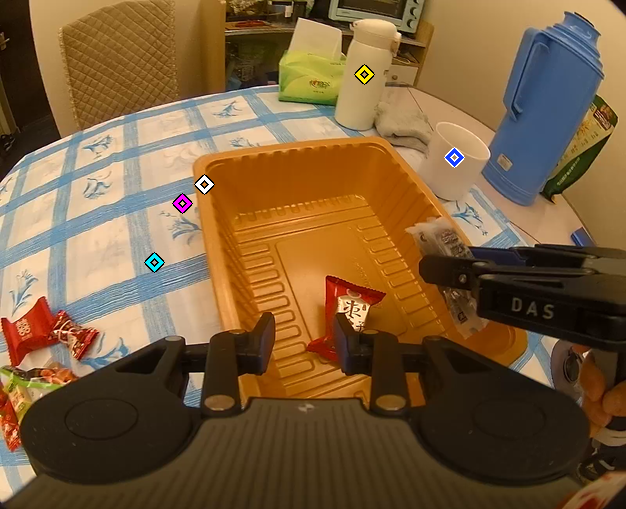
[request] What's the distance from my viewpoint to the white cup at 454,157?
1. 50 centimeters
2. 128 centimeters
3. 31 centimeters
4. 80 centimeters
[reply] 3. 31 centimeters
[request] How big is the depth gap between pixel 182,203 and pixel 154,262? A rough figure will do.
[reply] 5 centimeters
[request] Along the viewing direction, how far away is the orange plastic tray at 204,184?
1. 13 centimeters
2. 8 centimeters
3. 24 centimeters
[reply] 3. 24 centimeters
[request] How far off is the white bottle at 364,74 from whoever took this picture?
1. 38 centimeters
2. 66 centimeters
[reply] 1. 38 centimeters
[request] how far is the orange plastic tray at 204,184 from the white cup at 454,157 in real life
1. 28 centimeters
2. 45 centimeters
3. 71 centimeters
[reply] 1. 28 centimeters
